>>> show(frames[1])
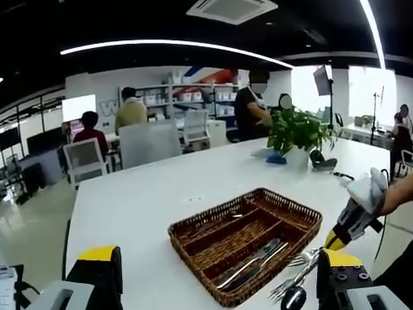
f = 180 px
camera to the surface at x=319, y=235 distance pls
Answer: 38.0 centimetres.
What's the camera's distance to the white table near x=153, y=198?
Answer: 66.6 centimetres.
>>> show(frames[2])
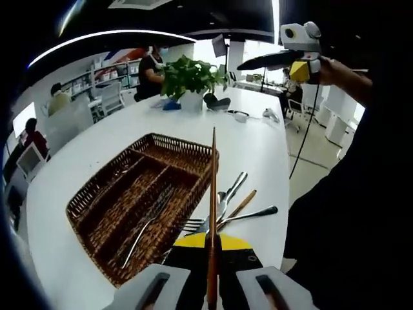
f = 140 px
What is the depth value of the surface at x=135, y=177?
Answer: 29.9 centimetres.
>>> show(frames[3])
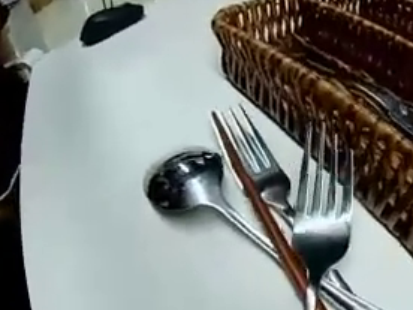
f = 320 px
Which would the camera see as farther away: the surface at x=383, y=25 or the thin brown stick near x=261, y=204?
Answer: The surface at x=383, y=25.
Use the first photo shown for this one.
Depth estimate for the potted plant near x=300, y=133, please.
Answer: 75.8 centimetres.
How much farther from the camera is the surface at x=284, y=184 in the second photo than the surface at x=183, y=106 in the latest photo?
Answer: 8.7 centimetres.
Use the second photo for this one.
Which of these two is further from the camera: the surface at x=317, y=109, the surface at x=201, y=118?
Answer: The surface at x=317, y=109.
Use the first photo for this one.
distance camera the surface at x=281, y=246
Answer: 36.6 centimetres.
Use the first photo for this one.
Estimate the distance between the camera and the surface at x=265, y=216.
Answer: 46.1 centimetres.
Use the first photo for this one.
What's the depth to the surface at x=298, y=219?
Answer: 45.4 centimetres.
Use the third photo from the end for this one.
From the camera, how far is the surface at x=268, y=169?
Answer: 87.8 centimetres.
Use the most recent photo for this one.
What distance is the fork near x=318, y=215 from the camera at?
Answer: 13.5 centimetres.
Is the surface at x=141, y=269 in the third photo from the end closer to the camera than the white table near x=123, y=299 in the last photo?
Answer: No.
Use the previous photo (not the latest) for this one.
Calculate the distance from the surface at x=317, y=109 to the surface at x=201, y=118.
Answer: 451.4 centimetres.
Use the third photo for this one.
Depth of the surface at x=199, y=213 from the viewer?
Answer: 16.6 centimetres.
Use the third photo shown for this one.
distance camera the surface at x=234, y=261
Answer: 14.2 centimetres.
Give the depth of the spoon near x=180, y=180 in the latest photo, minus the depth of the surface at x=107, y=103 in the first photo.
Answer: -397.3 centimetres.
